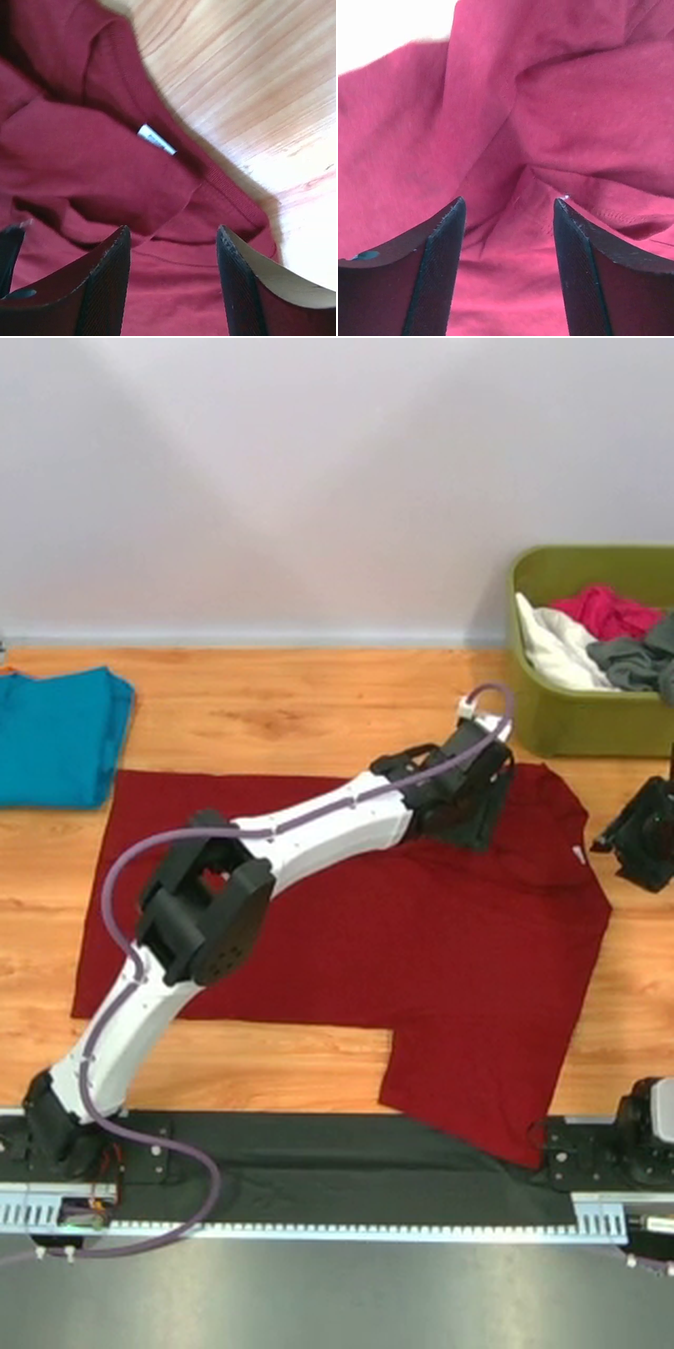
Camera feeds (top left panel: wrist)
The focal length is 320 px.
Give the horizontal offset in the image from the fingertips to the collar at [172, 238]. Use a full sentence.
The side offset from the fingertips to the collar at [172, 238] works out to 0.2 cm to the left.
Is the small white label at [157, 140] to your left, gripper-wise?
yes
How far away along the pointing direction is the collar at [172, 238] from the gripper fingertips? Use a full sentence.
Looking down the gripper's axis, the fingertips are behind the collar at [172, 238] by 4.5 cm.
